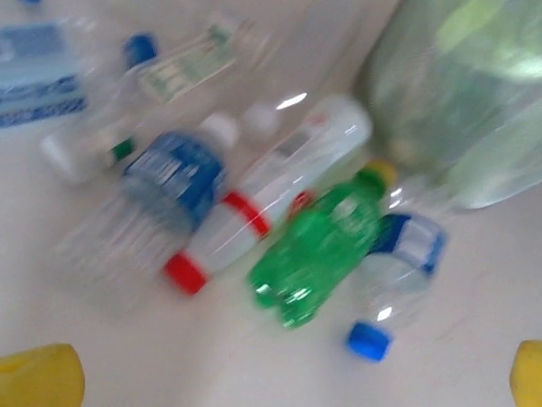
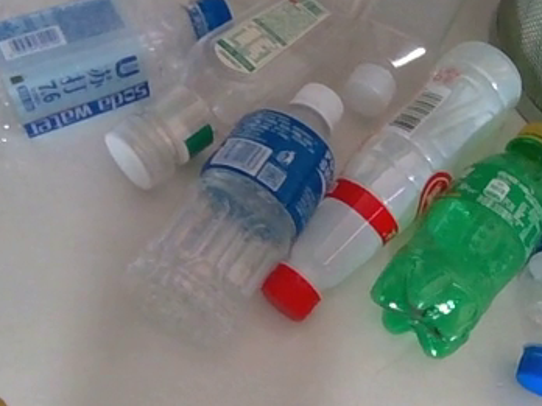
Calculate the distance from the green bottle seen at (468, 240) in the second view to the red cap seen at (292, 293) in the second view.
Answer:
Approx. 3.8 inches
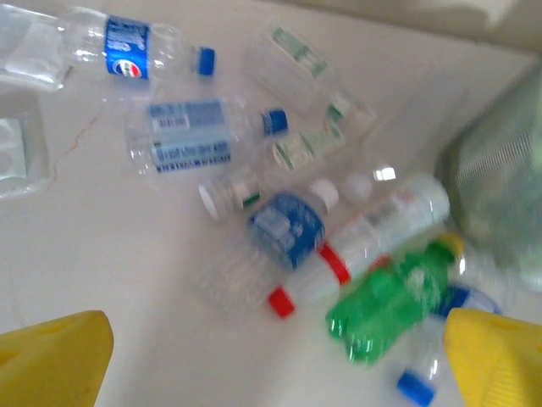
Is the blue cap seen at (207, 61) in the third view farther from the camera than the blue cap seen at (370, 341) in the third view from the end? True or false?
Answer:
True
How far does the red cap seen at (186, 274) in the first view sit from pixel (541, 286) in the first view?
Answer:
Approx. 14.2 inches
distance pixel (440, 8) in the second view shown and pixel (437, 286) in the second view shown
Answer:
Approx. 8.0 inches
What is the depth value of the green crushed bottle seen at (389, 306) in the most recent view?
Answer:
Approx. 11.4 inches
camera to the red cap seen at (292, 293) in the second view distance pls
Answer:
Approx. 12.6 inches
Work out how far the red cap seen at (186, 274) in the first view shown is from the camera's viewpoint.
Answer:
Approx. 11.7 inches
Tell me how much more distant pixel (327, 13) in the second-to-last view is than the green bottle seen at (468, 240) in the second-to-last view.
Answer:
Approx. 2.3 inches
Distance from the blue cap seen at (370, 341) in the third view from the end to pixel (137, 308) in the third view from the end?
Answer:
Approx. 6.6 inches
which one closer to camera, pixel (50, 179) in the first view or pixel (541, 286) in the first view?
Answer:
Pixel (50, 179) in the first view
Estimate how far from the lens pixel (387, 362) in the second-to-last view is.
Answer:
Approx. 13.1 inches
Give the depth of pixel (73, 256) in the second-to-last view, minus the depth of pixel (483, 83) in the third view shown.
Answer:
-5.4 inches
